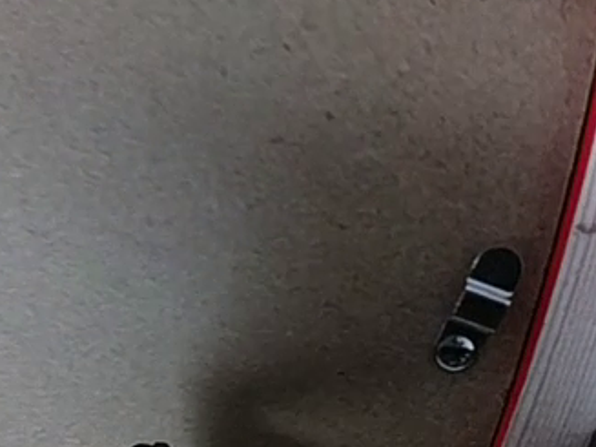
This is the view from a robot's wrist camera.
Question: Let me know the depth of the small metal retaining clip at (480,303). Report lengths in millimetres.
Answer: Looks like 105 mm.

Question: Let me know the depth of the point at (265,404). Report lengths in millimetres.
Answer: Looks like 121 mm.

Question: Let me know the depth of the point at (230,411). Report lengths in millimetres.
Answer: Looks like 123 mm.

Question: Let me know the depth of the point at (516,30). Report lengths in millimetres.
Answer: Looks like 92 mm.

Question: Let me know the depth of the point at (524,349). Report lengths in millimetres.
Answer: Looks like 104 mm.

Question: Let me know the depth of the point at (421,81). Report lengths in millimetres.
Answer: Looks like 98 mm.

